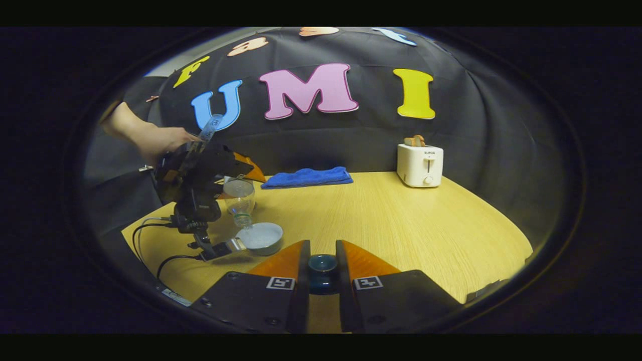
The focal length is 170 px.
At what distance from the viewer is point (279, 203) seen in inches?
19.50

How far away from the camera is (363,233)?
0.304 m

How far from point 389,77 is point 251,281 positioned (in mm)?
764

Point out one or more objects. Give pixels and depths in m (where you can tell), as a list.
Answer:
- dark teal teacup lid [322, 268]: 0.096 m
- folded blue cloth [307, 177]: 0.670 m
- bottle [239, 198]
- round wooden table [391, 220]: 0.332 m
- white toaster [420, 164]: 0.438 m

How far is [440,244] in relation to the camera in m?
0.217

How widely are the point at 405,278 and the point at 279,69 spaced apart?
812 mm

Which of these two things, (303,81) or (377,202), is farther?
(303,81)

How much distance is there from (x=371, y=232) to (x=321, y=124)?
50.5 cm

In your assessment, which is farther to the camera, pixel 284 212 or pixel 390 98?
pixel 390 98

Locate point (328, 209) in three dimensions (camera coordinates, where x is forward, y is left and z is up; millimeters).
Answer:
(431, -17, -76)

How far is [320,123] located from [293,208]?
0.401 meters

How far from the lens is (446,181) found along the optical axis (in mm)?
501

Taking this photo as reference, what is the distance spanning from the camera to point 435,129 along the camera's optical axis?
0.530 meters

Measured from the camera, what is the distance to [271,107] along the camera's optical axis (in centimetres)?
58.5

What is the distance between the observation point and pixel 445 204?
1.138 ft

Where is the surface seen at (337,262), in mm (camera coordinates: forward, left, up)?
(102, -11, -64)

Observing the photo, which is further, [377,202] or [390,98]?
[390,98]

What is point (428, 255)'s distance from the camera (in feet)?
0.659
